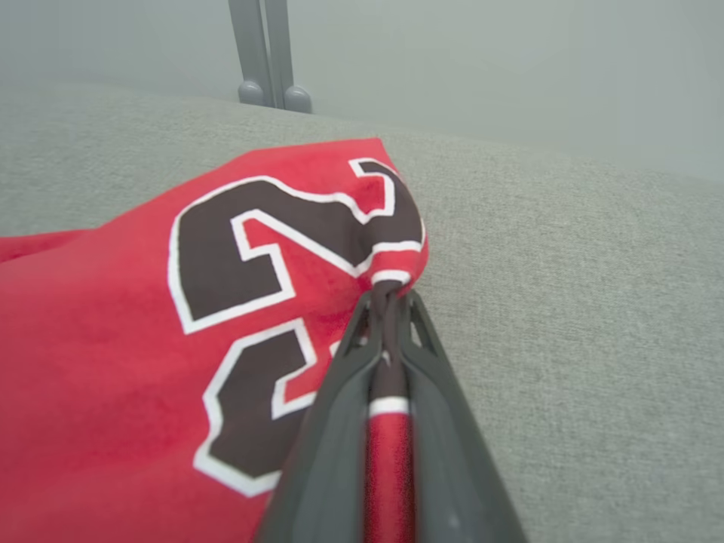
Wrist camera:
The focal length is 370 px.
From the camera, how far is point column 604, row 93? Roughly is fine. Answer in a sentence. Measured from the camera, point column 604, row 93 is 49 cm away.
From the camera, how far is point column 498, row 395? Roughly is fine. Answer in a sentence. Measured from the camera, point column 498, row 395 is 14 cm away.
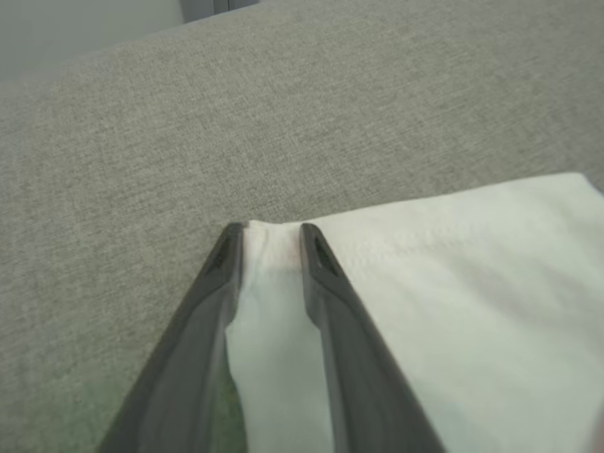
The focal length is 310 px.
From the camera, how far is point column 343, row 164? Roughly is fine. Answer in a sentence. Measured from the camera, point column 343, row 164 is 11 cm away.
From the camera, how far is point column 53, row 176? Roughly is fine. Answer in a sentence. Measured from the camera, point column 53, row 176 is 10 cm away.
